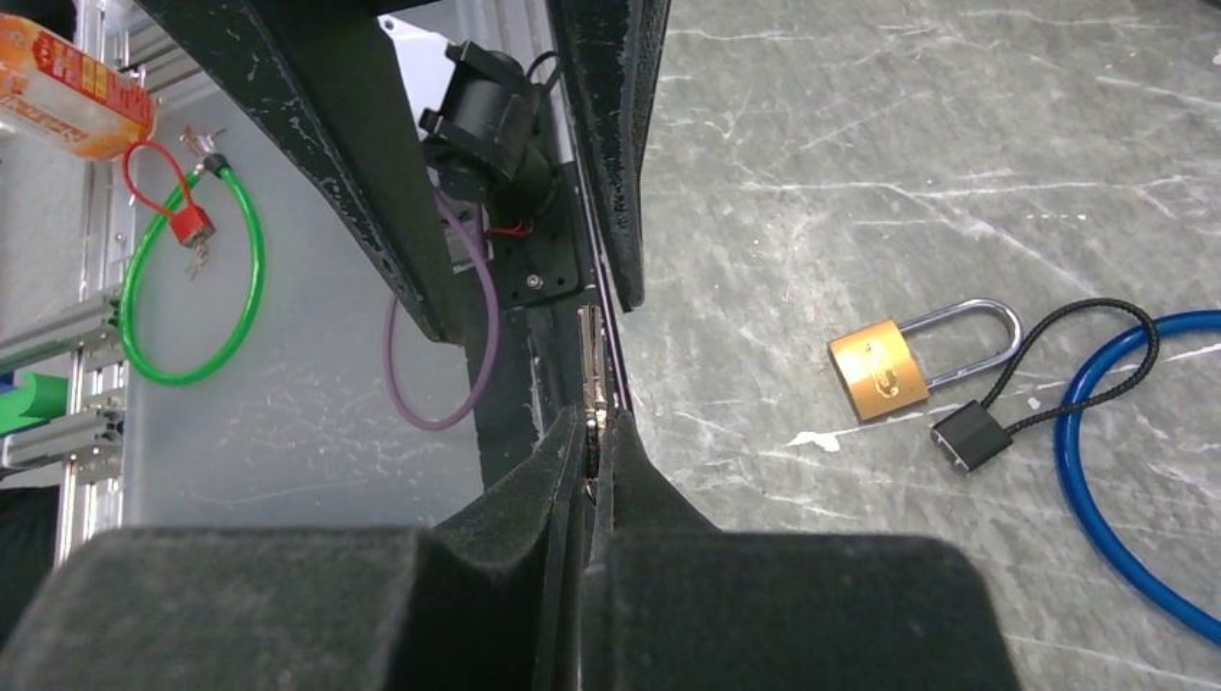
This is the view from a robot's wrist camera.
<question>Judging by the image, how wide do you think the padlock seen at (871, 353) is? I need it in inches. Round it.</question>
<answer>2in</answer>
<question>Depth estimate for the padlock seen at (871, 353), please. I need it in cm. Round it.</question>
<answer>41cm</answer>
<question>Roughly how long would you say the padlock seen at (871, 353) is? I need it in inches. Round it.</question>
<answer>5in</answer>
